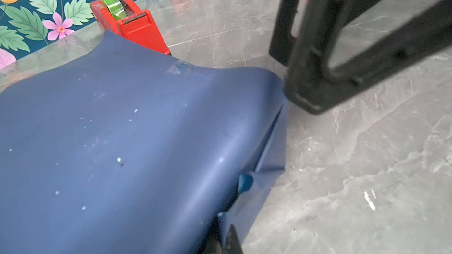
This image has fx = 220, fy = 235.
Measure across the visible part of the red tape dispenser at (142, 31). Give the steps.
True size ≈ 13.7 cm
Edges: (98, 0), (169, 49)
Size in the image = sqrt((169 - 98)^2 + (49 - 0)^2) = 86 px
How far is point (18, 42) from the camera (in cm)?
43.9
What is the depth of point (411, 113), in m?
0.196
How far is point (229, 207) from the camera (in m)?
0.093
